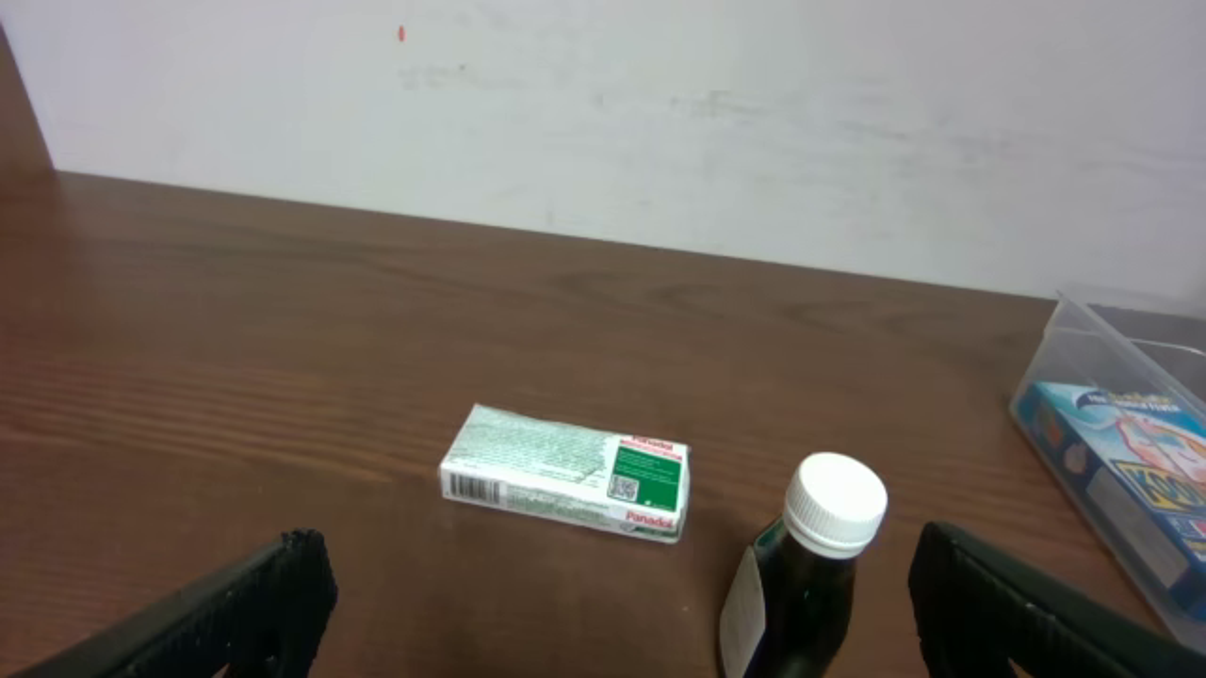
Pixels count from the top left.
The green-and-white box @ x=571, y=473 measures 4.8 cm across.
